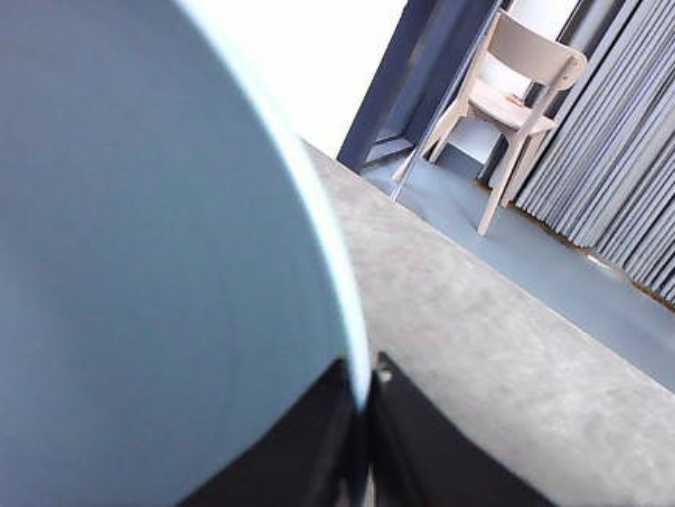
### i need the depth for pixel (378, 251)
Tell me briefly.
Pixel (378, 251) has a depth from the camera of 76.6 centimeters.

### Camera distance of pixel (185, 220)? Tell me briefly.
Pixel (185, 220) is at a depth of 14.6 centimeters.

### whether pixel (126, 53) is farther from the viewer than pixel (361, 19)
no

